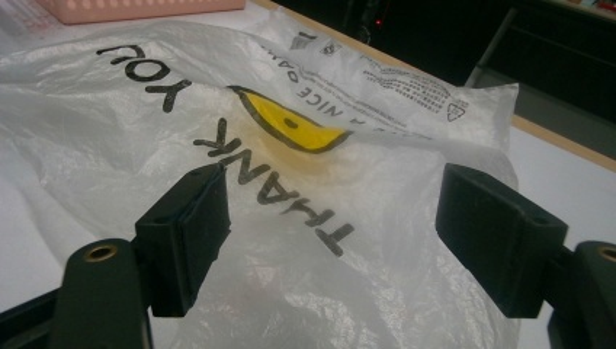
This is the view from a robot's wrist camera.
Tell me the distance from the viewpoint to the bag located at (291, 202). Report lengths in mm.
225 millimetres

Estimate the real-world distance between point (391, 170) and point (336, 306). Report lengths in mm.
136 millimetres

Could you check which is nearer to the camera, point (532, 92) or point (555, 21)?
point (555, 21)

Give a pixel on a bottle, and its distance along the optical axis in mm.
bottle not found

